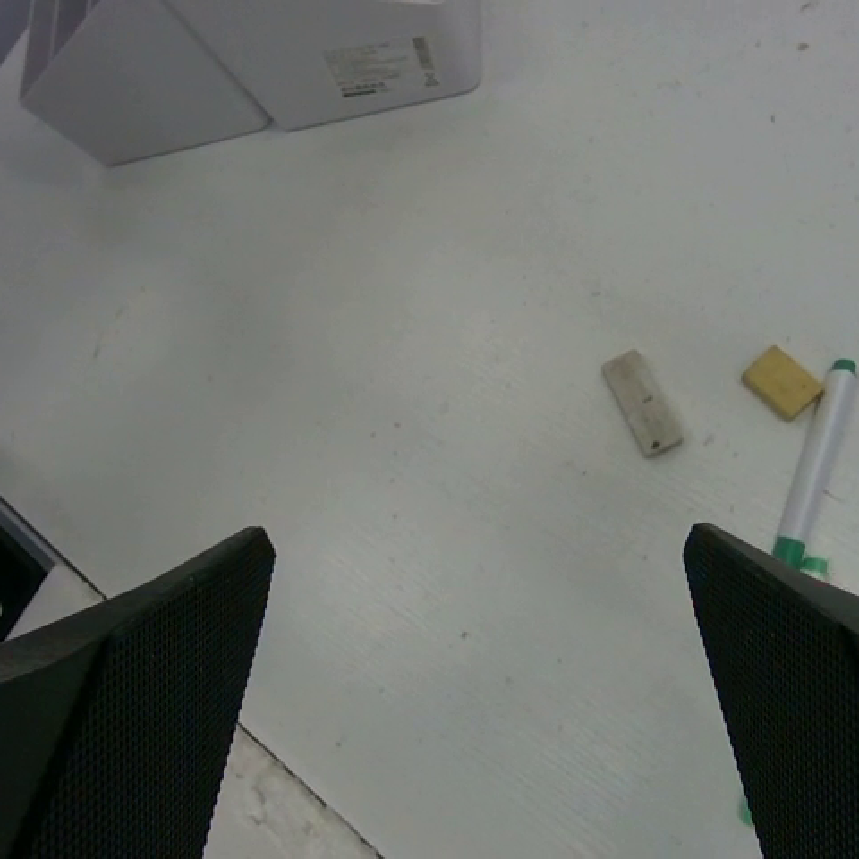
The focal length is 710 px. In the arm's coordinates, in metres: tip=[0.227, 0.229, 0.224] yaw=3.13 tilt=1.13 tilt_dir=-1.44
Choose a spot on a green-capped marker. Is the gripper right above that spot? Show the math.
Green-capped marker: at (811, 469)
Where the gripper would land: (603, 572)
Gap right in the picture ~ 0.101 m
Gap up in the picture ~ 0.047 m
Picture right, in the arm's axes = (cos(yaw), sin(yaw)) = (cos(3.13), sin(3.13)) = (-1.000, 0.012)
Picture up, in the arm's axes = (-sin(yaw), cos(yaw)) = (-0.012, -1.000)
Move = gap right * picture right + gap up * picture up = 0.101 * (-1.000, 0.012) + 0.047 * (-0.012, -1.000) = (-0.102, -0.046) m
Target = tip + move = (0.227, 0.229) + (-0.102, -0.046) = (0.125, 0.183) m
Length of the move = sqrt((-0.102)**2 + (-0.046)**2) = 0.112 m
Lined up (within 0.02 m)? 0.112 >= 0.02, so no
